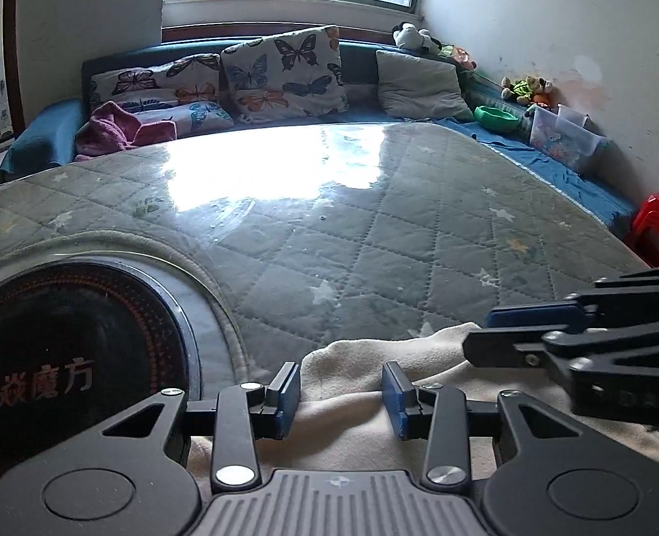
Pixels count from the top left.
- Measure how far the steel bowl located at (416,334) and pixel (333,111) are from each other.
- Steel bowl not found.
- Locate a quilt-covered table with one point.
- (388,243)
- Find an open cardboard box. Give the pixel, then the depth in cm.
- No open cardboard box visible.
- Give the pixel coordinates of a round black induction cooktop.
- (62,355)
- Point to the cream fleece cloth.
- (364,360)
